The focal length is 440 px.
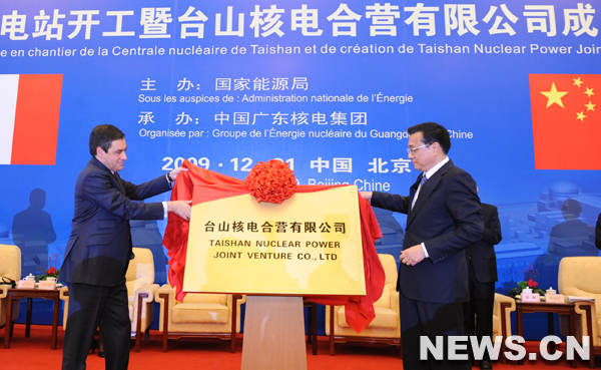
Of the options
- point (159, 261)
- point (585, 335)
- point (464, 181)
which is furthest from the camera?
point (159, 261)

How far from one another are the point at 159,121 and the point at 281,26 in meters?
1.81

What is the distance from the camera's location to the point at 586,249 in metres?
4.78

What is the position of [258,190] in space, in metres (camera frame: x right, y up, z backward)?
(-0.22, -0.03, -2.31)

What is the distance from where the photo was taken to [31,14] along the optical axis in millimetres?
5328

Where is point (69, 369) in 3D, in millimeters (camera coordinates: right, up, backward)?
(-1292, -1032, -2436)

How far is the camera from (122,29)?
5215mm

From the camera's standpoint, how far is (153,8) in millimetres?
5223

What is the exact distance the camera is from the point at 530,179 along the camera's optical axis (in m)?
4.89

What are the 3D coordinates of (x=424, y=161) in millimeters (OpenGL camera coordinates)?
(691, 129, -2430)

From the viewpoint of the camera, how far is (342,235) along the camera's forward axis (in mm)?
2309

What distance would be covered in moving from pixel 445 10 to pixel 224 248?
4.21 meters

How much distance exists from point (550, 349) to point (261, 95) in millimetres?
3996

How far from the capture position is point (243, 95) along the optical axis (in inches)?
197

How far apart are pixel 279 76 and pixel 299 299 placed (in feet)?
10.7

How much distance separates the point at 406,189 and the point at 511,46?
2.09 meters

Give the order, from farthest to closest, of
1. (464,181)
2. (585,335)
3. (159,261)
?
(159,261), (585,335), (464,181)

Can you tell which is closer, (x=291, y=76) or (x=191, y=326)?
(x=191, y=326)

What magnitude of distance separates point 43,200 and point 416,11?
16.0ft

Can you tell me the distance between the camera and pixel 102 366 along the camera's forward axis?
356 cm

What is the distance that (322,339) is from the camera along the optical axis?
15.4ft

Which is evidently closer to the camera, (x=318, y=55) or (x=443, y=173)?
(x=443, y=173)

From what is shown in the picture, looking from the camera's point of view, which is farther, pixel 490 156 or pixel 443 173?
pixel 490 156
